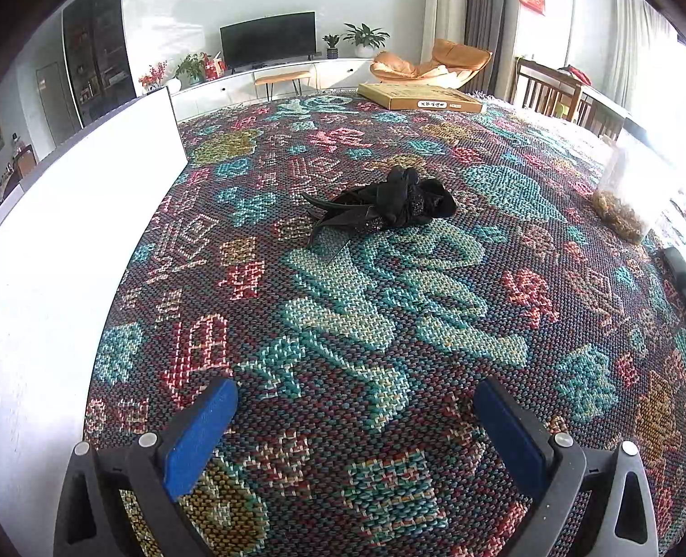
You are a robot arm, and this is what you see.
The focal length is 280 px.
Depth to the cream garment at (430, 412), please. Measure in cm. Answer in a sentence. I can't spot any cream garment.
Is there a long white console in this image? Yes.
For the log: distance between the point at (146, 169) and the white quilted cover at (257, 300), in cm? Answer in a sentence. No white quilted cover in view, so I can't say.
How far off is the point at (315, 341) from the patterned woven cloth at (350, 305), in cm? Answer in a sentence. My estimate is 2.4 centimeters.
